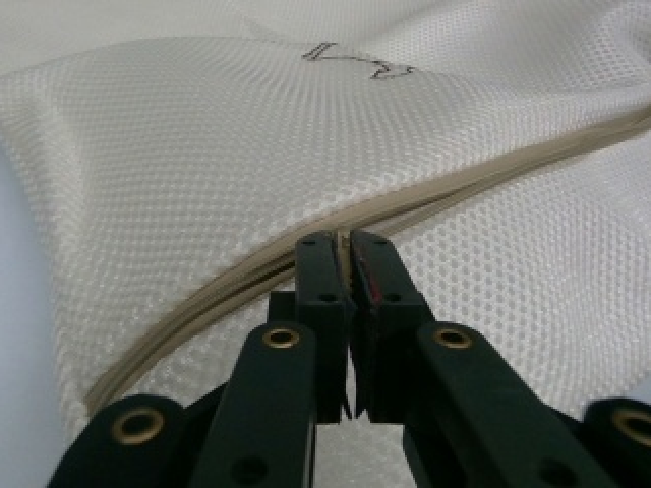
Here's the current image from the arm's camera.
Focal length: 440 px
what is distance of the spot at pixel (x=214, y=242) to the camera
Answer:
0.117 m
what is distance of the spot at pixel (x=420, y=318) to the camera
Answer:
0.078 m
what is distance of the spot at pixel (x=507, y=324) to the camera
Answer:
0.146 m
